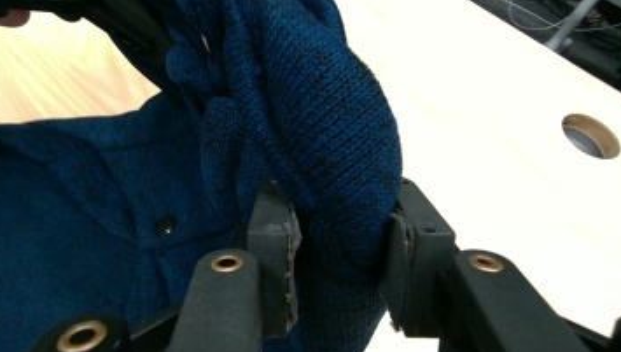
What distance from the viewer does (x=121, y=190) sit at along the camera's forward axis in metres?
0.214

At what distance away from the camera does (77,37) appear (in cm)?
29.5

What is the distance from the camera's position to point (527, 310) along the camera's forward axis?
5.9cm

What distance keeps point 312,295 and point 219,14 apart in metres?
0.090

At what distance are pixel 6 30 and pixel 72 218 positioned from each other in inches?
7.27

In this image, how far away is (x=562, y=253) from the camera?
0.848 feet

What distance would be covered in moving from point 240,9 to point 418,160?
21.4 centimetres

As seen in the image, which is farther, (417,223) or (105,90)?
(105,90)

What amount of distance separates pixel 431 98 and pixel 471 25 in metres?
0.130

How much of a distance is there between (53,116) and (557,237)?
355 millimetres

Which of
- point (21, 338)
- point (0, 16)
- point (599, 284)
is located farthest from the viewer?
point (599, 284)

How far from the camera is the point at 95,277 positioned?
19.6cm

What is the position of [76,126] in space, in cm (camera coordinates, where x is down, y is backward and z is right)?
(-3.1, -23.3, -14.7)

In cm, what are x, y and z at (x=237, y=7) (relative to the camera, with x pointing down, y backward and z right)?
(-4.3, -9.6, -1.9)

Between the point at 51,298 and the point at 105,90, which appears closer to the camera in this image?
the point at 51,298

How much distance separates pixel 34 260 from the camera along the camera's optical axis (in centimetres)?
19.6

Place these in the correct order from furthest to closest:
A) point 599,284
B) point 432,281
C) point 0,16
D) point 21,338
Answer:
1. point 599,284
2. point 21,338
3. point 0,16
4. point 432,281

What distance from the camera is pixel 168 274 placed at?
191 mm

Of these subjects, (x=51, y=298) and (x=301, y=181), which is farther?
(x=51, y=298)

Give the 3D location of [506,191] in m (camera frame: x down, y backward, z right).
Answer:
(0.012, -0.280, 0.143)

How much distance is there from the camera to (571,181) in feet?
0.969

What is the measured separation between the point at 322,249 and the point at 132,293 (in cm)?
14.4

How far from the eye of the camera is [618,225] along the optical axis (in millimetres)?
279
